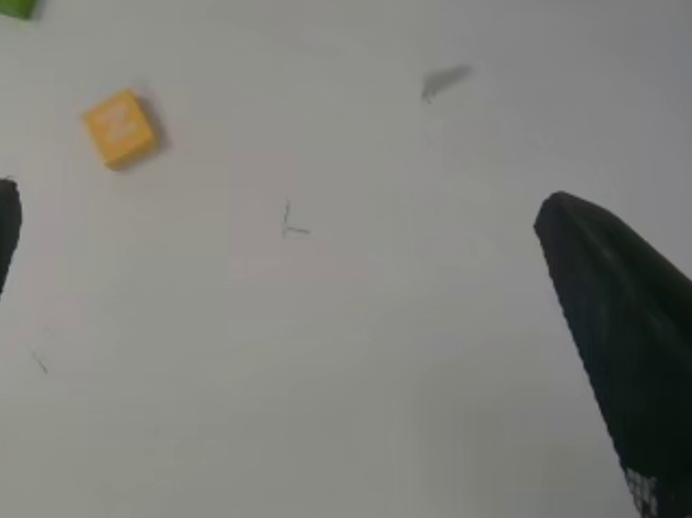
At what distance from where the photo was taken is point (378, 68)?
0.366 meters

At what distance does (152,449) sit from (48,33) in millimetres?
226

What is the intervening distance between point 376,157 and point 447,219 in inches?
1.86

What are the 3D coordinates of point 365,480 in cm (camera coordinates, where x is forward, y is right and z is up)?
(34.8, 0.8, -10.6)

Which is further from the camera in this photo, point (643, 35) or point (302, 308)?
point (643, 35)

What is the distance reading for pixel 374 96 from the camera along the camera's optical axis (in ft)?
1.197

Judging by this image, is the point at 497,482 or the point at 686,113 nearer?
the point at 497,482

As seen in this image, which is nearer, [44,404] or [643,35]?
[44,404]

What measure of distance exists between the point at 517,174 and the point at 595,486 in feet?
0.500

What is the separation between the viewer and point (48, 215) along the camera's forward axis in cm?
34.6

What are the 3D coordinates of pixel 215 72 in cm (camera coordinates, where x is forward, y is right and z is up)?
(35.9, -6.8, 9.7)

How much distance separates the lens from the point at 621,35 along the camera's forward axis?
1.238ft

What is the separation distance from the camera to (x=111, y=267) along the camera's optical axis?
13.65 inches

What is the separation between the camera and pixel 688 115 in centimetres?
37.7

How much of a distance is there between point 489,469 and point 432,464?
0.086 ft

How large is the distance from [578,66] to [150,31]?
219mm

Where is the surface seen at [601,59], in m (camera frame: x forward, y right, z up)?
(0.376, 0.125, 0.100)

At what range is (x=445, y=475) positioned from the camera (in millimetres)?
351

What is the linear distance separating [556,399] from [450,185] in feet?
0.375

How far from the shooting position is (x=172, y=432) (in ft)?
1.122

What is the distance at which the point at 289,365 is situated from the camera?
0.350 m
